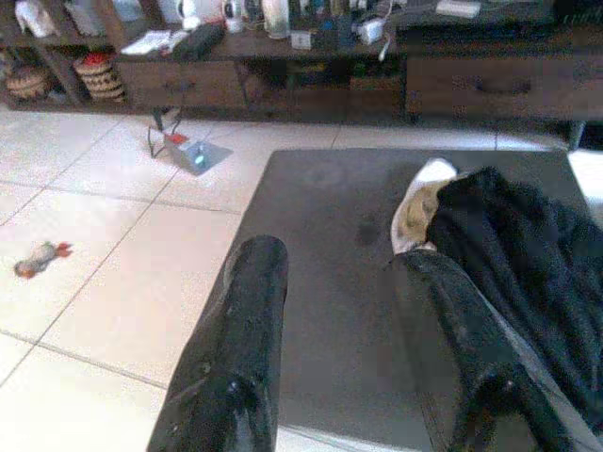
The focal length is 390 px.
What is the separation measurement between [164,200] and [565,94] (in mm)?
1284

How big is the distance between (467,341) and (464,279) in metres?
0.02

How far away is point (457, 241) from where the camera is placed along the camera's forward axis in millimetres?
448

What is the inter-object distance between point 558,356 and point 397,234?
26.0cm

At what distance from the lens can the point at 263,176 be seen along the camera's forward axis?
0.80 m

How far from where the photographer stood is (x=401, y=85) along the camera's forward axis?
1.19 m

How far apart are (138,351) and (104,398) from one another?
12.4cm

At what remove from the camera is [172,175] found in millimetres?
1452

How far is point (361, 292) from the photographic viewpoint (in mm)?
571

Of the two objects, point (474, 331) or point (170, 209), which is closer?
point (474, 331)

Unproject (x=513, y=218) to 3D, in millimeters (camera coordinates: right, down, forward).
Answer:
(243, -8, 444)

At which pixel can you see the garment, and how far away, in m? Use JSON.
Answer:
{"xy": [527, 253], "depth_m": 0.422}

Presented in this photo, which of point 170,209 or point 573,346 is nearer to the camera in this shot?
point 573,346

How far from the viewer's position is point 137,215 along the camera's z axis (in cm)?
133.0

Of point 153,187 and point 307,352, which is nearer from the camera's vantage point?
point 307,352

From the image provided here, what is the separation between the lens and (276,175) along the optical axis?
0.79 meters

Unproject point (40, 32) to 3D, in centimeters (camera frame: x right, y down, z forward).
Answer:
(-119.3, -87.6, 173.0)

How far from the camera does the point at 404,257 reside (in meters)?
0.09
